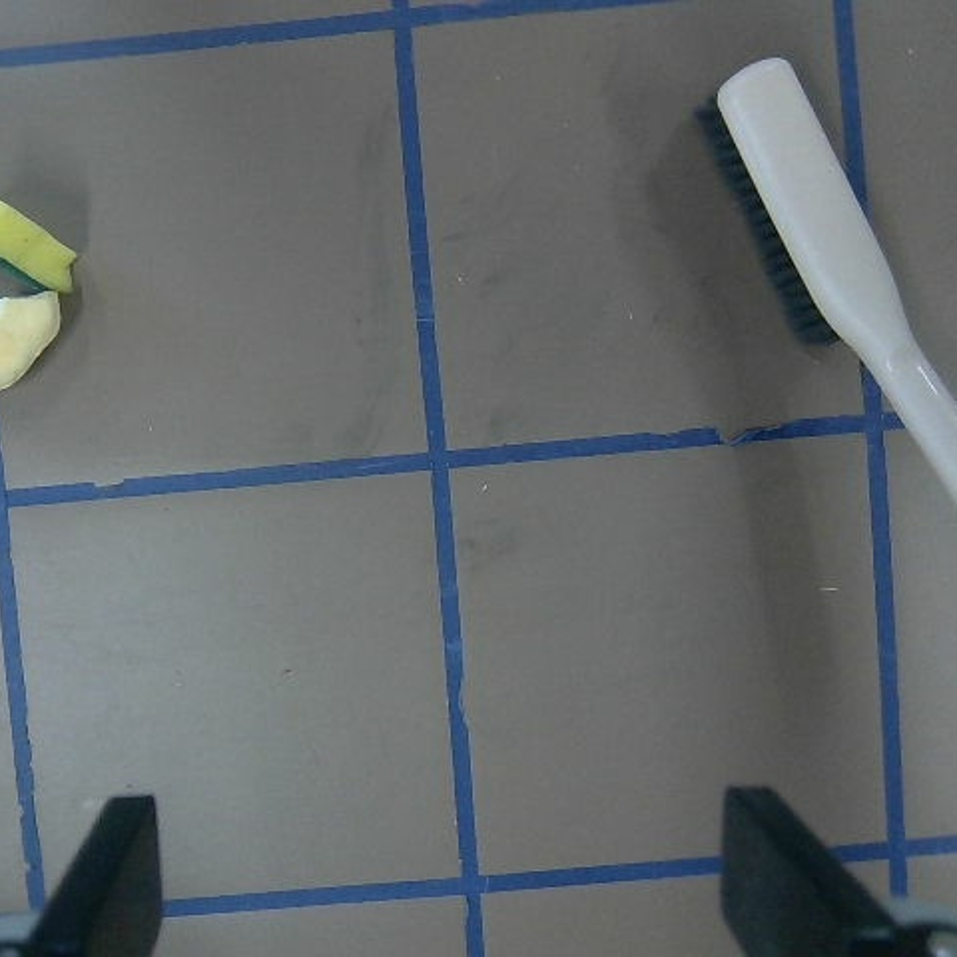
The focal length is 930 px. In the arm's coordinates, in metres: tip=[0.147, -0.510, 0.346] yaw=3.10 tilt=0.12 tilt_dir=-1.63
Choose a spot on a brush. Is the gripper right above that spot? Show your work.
Brush: at (822, 254)
Where the gripper would land: (395, 598)
Error right in the image ≈ 0.208 m
Error up in the image ≈ 0.168 m
Image right, in the arm's axes = (cos(yaw), sin(yaw)) = (cos(3.10), sin(3.10)) = (-0.999, 0.042)
Image up, in the arm's axes = (-sin(yaw), cos(yaw)) = (-0.042, -0.999)
Move = error right · image right + error up · image up = 0.208 · (-0.999, 0.042) + 0.168 · (-0.042, -0.999) = (-0.215, -0.159) m
New position = tip + move = (0.147, -0.510) + (-0.215, -0.159) = (-0.068, -0.669) m
Length of the move = √((-0.215)² + (-0.159)²) = 0.267 m
Lined up (within 0.02 m)? 0.267 ≥ 0.02, so no
